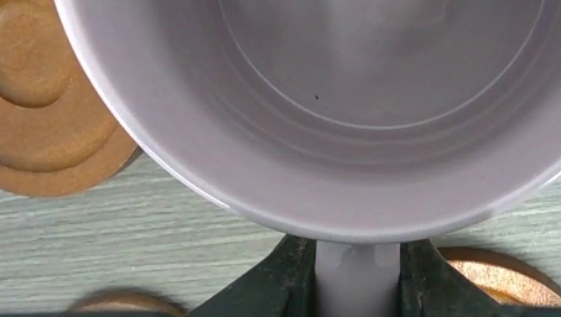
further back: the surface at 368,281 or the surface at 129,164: The surface at 129,164
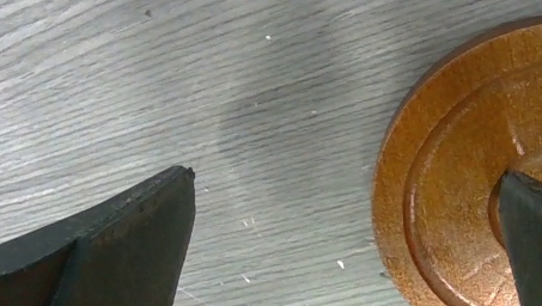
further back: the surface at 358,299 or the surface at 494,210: The surface at 358,299
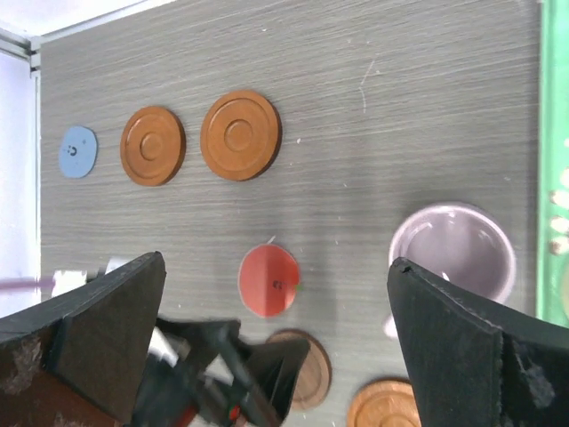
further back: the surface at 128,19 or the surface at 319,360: The surface at 128,19
